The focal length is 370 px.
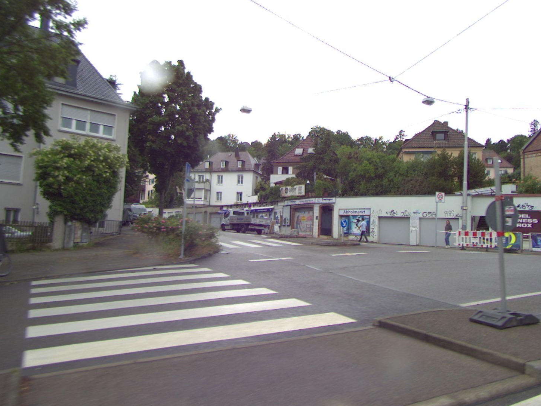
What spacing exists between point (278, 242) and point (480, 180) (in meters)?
22.1

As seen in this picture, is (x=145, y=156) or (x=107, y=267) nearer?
(x=107, y=267)

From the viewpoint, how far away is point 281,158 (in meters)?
54.9

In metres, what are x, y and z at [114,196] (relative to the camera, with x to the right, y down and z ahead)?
(-9.47, -0.39, 22.07)

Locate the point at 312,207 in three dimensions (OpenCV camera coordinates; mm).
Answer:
(3658, 399, 32564)

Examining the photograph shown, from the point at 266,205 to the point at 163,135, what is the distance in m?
13.8

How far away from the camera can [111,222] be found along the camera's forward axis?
21.8 m

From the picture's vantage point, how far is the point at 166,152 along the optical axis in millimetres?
28238

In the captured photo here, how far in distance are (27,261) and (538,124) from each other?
6202 cm

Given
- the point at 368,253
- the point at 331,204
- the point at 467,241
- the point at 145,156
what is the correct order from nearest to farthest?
the point at 368,253 < the point at 467,241 < the point at 331,204 < the point at 145,156

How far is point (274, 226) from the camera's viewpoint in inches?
1280

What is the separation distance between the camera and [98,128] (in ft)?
71.3

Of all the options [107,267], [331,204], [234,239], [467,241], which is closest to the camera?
[107,267]

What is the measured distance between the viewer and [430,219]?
26806mm

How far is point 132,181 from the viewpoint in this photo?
126 feet

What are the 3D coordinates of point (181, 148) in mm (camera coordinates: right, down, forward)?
(-7112, -4146, 29194)

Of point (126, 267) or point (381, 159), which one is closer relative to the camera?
point (126, 267)

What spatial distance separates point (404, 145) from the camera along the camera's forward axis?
1806 inches

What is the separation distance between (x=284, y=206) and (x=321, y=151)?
8.59 meters

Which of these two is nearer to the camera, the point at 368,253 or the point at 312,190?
the point at 368,253

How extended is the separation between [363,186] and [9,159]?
27.3 m

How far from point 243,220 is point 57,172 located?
1997 cm

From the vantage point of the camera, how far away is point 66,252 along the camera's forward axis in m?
13.8
